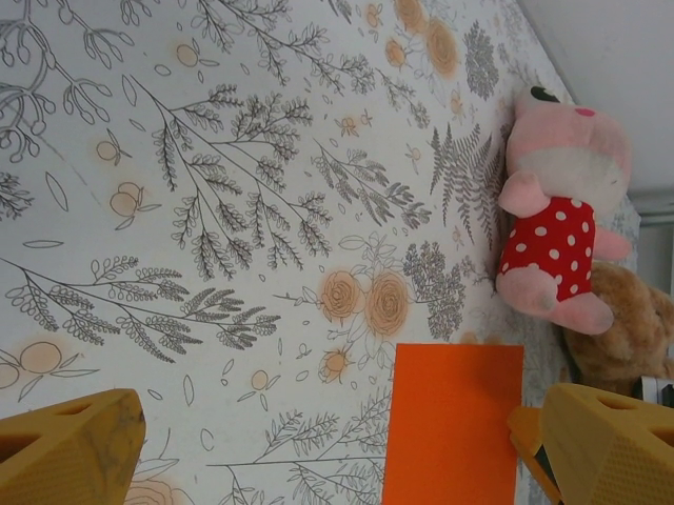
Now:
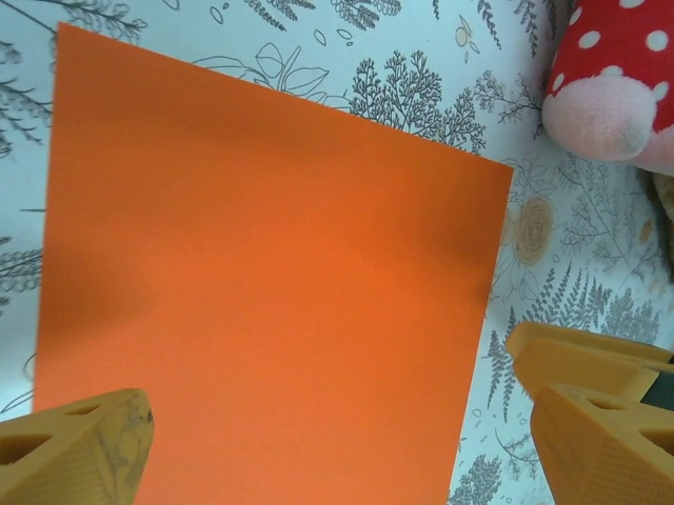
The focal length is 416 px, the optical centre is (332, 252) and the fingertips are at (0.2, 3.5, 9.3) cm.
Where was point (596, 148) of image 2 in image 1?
[527, 306]
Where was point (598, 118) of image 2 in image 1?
[528, 289]
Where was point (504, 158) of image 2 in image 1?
[475, 307]
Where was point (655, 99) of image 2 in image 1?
[556, 283]
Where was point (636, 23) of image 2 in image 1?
[544, 243]
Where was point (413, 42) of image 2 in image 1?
[433, 237]
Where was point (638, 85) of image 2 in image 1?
[547, 274]
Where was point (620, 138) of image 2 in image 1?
[540, 301]
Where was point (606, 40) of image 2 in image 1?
[529, 249]
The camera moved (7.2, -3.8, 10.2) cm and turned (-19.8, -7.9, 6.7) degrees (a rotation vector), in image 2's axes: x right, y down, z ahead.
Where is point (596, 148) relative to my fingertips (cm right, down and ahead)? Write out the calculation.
In image 1: (527, 306)
Lens distortion: small
Without the rotation = (527, 306) rotated by (19.8, 7.9, -6.7) degrees = (606, 129)
Shift in y = 129 - 148 = -19 px
Pixels from centre = 129 - 252 = -123 px
Depth = (focal length * move down - pixels from centre * move ahead) / shift = (416 * (-3.8) - (-123) * 10.2) / (-19) = (-1580.8 - (-1254.6)) / (-19) = -326.2 / (-19) = 17.2 cm
Right of the camera ~ 11.1 cm
Down from the camera ~ -4.3 cm
From the fingertips = (right, down, depth) - fingertips = (11.1, -4.3, 17.2) - (0.2, 3.5, 9.3) = (10.9, -7.8, 7.9) cm
Would the fingertips close on that exact spot? no
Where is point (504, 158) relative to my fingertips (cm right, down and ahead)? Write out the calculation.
In image 1: (475, 307)
Lens distortion: small
Without the rotation = (475, 307) rotated by (19.8, 7.9, -6.7) degrees = (544, 138)
Shift in x = 544 - 504 = 40 px
Pixels from centre = 544 - 332 = 212 px
Depth = (focal length * move right - pixels from centre * move ahead) / shift = (416 * 7.2 - 212 * 10.2) / 40 = (2995.2 - 2162.4) / 40 = 832.8 / 40 = 20.8 cm
Right of the camera = (x - centre x) * depth / focal length = (504 - 332) * 20.8 / 416 = 8.6 cm
Down from the camera = (y - centre y) * depth / focal length = (158 - 252) * 20.8 / 416 = -4.7 cm
From the fingertips = (right, down, depth) - fingertips = (8.6, -4.7, 20.8) - (0.2, 3.5, 9.3) = (8.4, -8.2, 11.5) cm
Would the fingertips close on that exact spot? no
